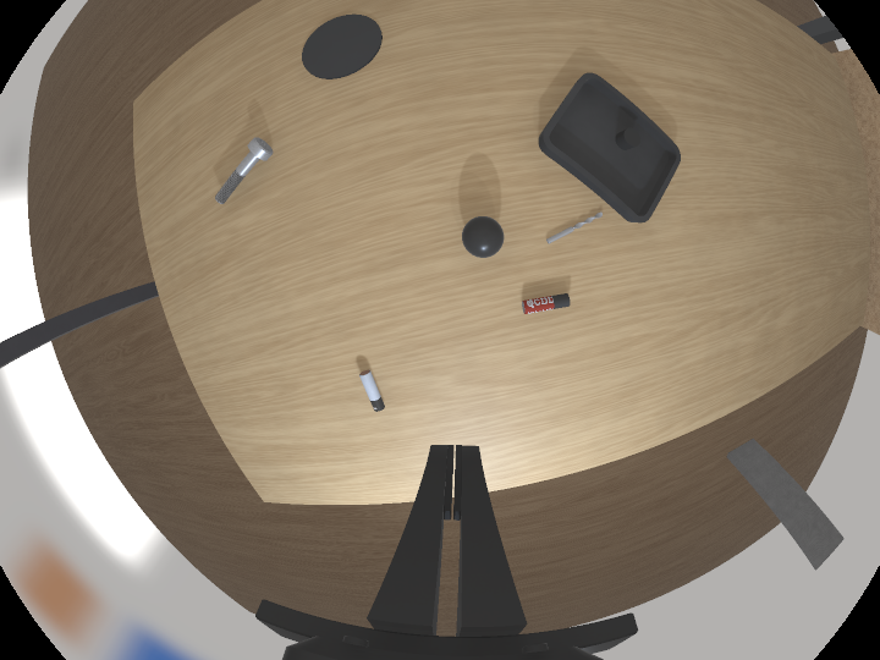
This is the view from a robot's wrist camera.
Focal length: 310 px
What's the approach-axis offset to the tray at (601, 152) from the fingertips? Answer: 8.9 in
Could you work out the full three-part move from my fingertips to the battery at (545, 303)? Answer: 3.5 in right / 0.1 in up / 8.3 in forward
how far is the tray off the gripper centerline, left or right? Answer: 6.0 in right
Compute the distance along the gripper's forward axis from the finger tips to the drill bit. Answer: 8.7 in
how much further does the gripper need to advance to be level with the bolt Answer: 8.0 in
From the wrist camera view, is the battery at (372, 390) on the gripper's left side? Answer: yep
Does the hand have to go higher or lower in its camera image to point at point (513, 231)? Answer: up
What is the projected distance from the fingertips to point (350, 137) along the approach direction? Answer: 8.9 in
